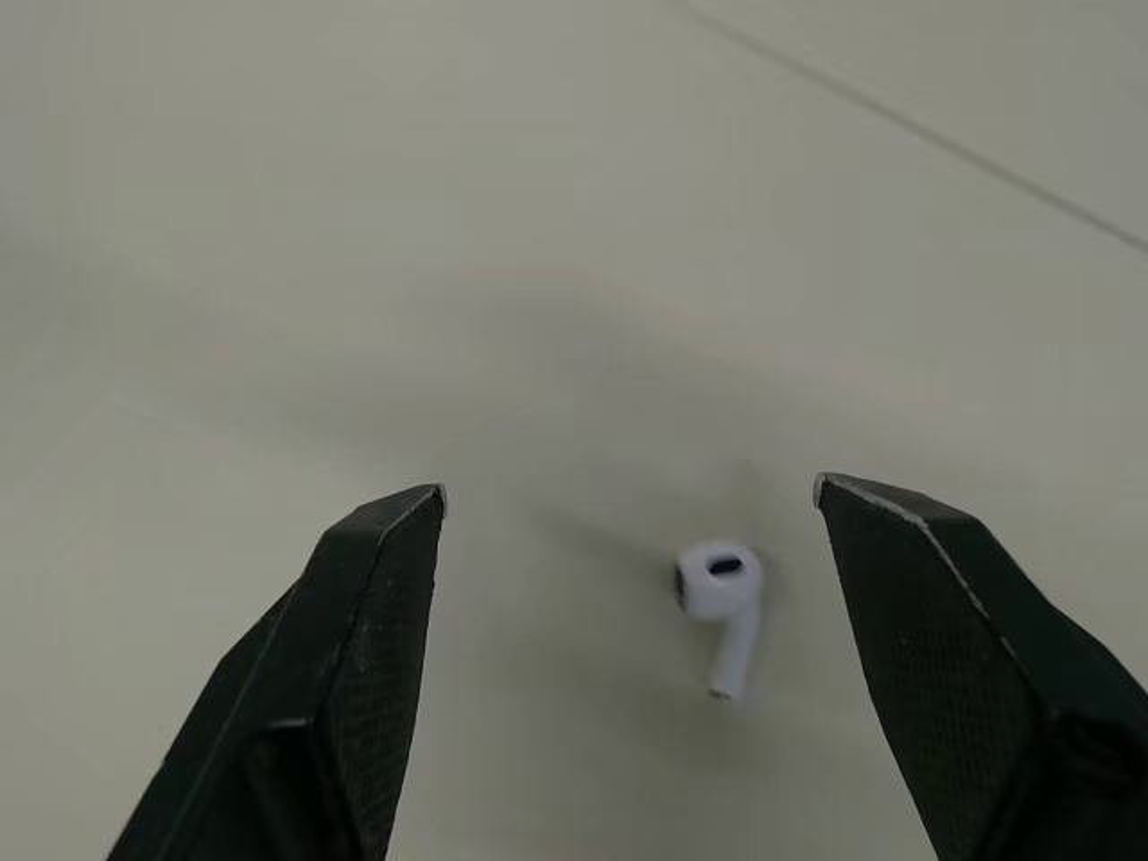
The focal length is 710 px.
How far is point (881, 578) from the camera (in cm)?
8.3
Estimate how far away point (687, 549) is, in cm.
13.5
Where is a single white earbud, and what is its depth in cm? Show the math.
Location: (723, 601)
Opposite edges: (718, 542), (718, 698)
Apparent size = 698 − 542 = 156 px
Real size ≈ 2.7 cm
Distance from the camera = focal length × real size ÷ apparent size = 710 × 2.7 ÷ 156 = 12.3 cm
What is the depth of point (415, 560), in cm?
8.6
